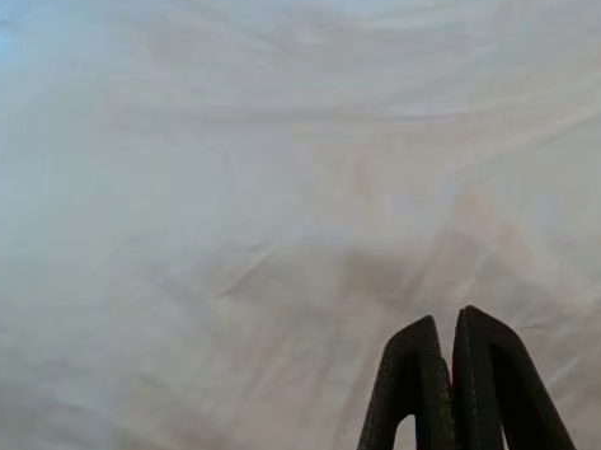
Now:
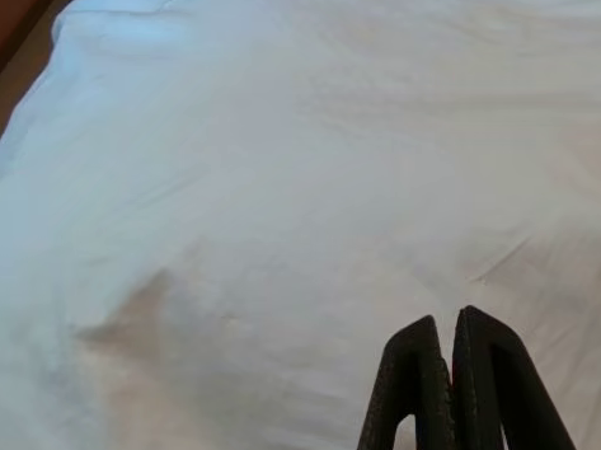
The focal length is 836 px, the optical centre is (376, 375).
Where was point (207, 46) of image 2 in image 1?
[25, 59]
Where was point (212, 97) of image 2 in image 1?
[13, 110]
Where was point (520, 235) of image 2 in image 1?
[266, 250]
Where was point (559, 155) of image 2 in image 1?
[321, 170]
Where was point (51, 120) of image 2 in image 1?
out of view
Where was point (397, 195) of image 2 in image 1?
[157, 209]
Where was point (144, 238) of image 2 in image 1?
out of view
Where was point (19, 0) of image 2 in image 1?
out of view
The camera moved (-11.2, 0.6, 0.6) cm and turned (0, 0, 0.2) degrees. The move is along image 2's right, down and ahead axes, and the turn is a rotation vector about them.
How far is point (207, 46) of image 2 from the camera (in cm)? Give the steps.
Same point in image 1: (25, 59)
Lens distortion: small
Corrected for the turn = (25, 59) rotated by (0, 0, -0.2) degrees = (24, 60)
Disparity in x = 24 − 207 = -183 px
Pixels from centre = 24 − 376 = -352 px
Depth = (focal length × move right − pixels from centre × move ahead) ÷ disparity = (836 × (-11.2) − (-352) × 0.6) ÷ (-183) = (-9363.2 − (-211.2)) ÷ (-183) = -9152 ÷ (-183) = 50.0 cm
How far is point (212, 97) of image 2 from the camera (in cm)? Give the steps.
Same point in image 1: (13, 110)
Lens distortion: small
Corrected for the turn = (13, 110) rotated by (0, 0, -0.2) degrees = (12, 111)
Disparity in x = 12 − 212 = -200 px
Pixels from centre = 12 − 376 = -364 px
Depth = (focal length × move right − pixels from centre × move ahead) ÷ disparity = (836 × (-11.2) − (-364) × 0.6) ÷ (-200) = (-9363.2 − (-218.4)) ÷ (-200) = -9144.8 ÷ (-200) = 45.7 cm
